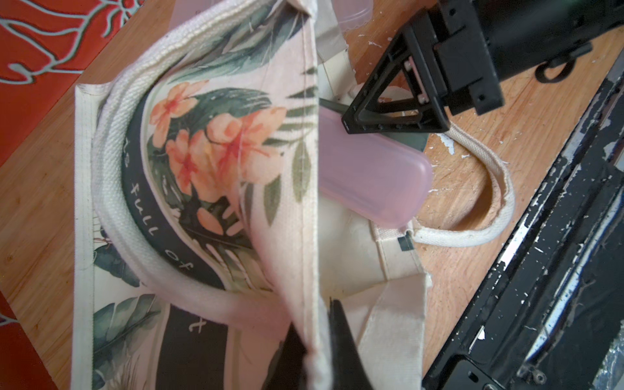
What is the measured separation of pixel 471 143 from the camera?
0.27 meters

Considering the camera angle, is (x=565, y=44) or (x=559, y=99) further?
(x=559, y=99)

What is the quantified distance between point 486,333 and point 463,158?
184 mm

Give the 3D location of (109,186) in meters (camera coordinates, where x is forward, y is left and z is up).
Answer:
(0.151, 0.143, 0.002)

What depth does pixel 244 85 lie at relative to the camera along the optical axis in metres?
0.11

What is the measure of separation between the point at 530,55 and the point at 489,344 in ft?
0.85

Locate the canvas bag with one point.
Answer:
(216, 151)

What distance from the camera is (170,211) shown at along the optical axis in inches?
5.62

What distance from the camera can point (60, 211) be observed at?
34.9cm

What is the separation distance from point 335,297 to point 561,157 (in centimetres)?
30.6

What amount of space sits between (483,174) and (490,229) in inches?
2.50

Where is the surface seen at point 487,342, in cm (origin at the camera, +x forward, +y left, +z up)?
(23.2, -18.3, -15.3)

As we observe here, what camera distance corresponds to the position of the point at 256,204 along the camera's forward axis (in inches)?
3.62

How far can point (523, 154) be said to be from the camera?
0.26 m

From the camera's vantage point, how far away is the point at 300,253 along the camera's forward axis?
7.7cm

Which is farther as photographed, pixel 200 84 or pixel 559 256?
pixel 559 256

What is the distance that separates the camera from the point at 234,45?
0.391 ft

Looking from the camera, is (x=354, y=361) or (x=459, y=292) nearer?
(x=354, y=361)
